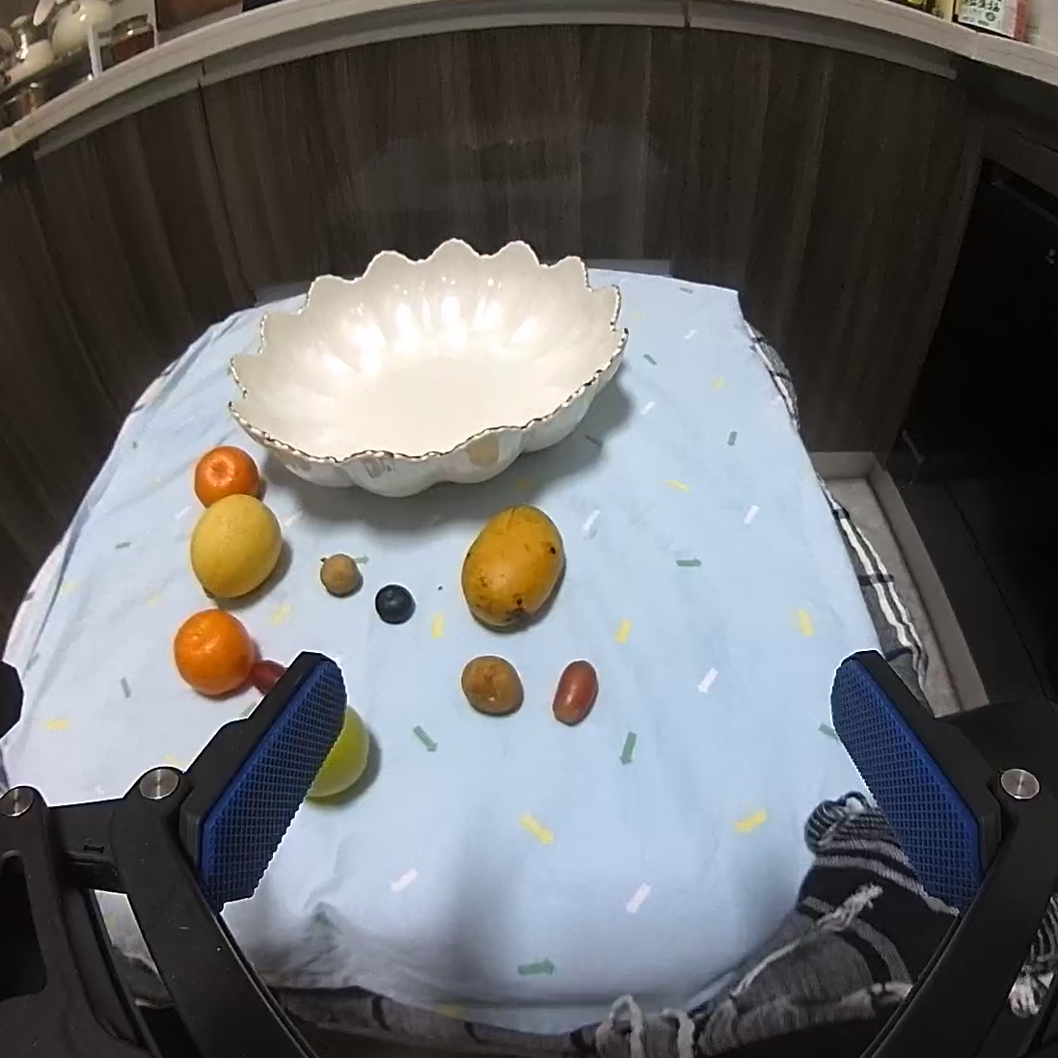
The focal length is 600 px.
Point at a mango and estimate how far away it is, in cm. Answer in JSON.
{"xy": [510, 564], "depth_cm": 29.1}
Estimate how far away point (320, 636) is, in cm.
29.3
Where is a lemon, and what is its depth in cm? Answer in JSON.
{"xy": [236, 543], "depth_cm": 28.7}
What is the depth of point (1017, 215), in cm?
52.3
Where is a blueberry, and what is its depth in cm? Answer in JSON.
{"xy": [393, 603], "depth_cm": 29.9}
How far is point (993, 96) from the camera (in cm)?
49.9
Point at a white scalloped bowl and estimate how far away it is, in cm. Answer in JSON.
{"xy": [424, 358], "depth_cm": 47.8}
